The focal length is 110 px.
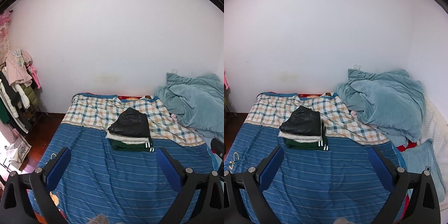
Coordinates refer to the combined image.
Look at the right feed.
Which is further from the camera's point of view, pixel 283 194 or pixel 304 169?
pixel 304 169

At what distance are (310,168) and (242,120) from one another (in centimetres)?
166.4

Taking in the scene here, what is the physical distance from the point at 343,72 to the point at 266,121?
1.057 metres

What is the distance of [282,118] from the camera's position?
3.275 feet

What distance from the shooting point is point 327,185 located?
0.590 meters

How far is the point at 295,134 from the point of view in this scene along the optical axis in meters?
0.745

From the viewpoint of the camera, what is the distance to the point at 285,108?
111.0cm

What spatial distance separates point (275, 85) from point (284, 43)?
597 mm

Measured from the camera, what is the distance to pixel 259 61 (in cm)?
97.7

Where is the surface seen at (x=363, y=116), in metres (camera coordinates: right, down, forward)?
(0.262, 0.039, 0.982)

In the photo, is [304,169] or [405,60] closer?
[304,169]

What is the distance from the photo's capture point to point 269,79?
46.15 inches

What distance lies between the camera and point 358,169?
710 millimetres

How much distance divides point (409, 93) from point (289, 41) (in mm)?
1429

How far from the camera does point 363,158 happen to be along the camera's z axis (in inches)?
31.14

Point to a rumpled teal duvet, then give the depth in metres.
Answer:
(387, 101), 0.819 metres

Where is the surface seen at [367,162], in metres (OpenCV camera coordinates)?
(0.268, 0.405, 0.769)

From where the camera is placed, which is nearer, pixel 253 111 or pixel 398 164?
pixel 398 164
